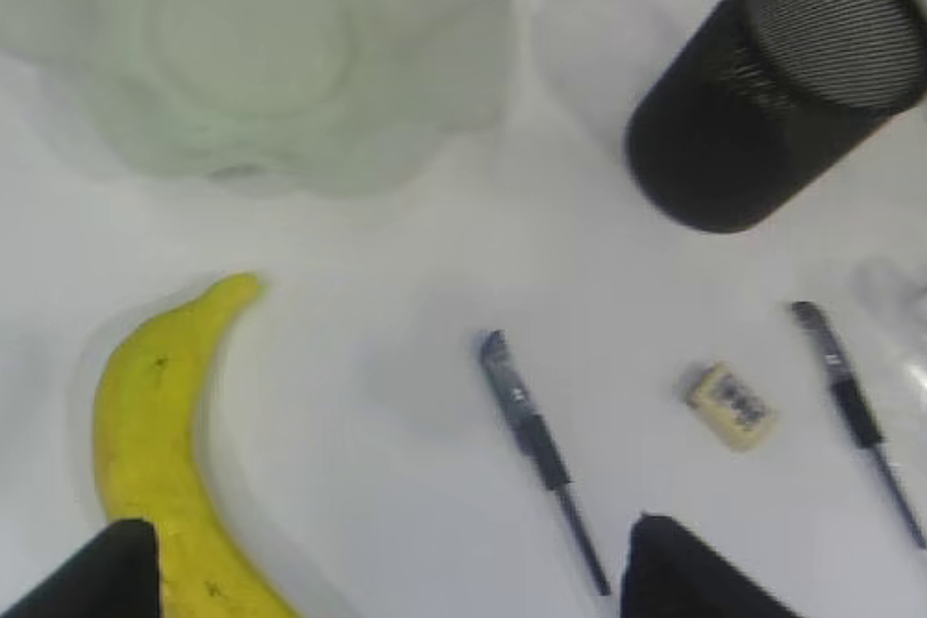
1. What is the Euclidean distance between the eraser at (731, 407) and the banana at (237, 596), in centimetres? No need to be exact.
22 centimetres
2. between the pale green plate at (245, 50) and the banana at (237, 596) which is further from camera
The pale green plate
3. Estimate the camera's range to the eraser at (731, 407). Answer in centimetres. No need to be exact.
39 centimetres
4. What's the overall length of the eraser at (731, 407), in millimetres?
36 millimetres
